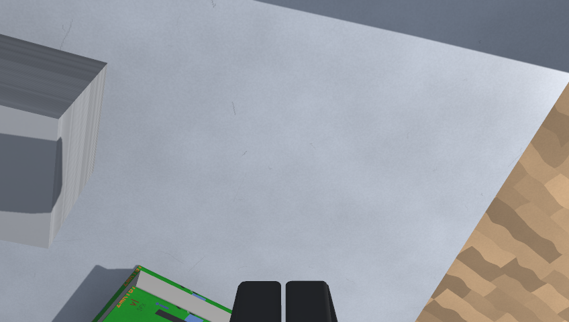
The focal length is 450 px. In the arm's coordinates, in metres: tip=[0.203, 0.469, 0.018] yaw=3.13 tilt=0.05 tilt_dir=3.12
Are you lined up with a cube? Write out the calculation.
Cube: at (45, 136)
Where the gripper would land: (271, 135)
Offset right in the picture ≈ -0.063 m
Offset up in the picture ≈ 0.026 m
Picture right, in the arm's axes = (cos(yaw), sin(yaw)) = (cos(3.13), sin(3.13)) = (-1.000, 0.012)
Picture up, in the arm's axes = (-sin(yaw), cos(yaw)) = (-0.012, -1.000)
Move = offset right × picture right + offset up × picture up = -0.063 × (-1.000, 0.012) + 0.026 × (-0.012, -1.000) = (0.063, -0.027) m
Goal = tip + move = (0.203, 0.469) + (0.063, -0.027) = (0.266, 0.442) m
Length of the move = √(0.063² + (-0.027)²) = 0.069 m
Lined up (within 0.02 m)? 0.069 ≥ 0.02, so no
